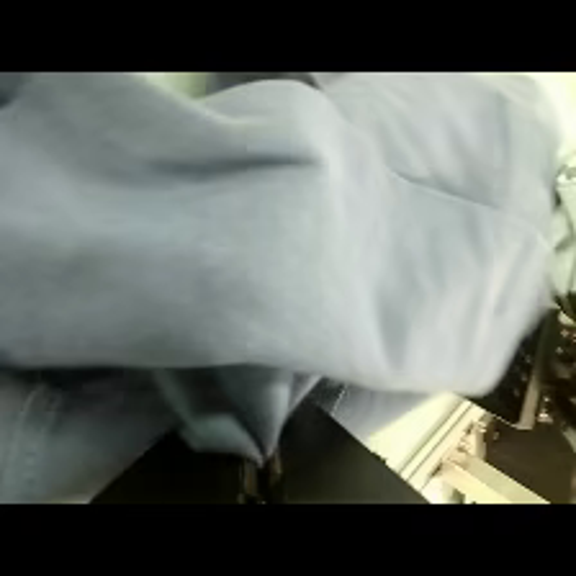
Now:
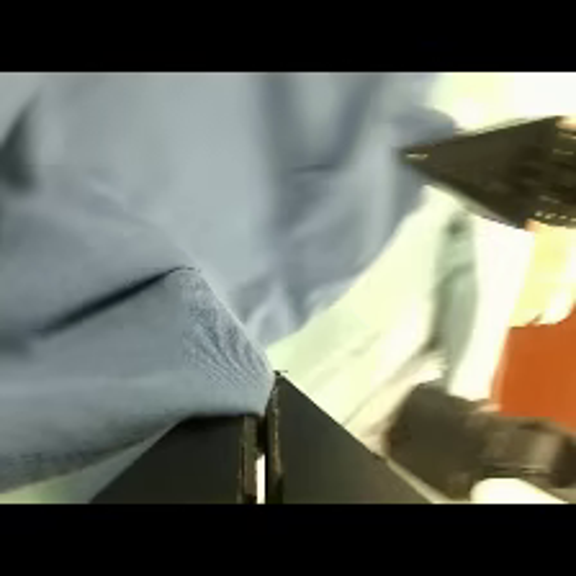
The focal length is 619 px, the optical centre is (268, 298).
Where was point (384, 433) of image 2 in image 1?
[480, 428]
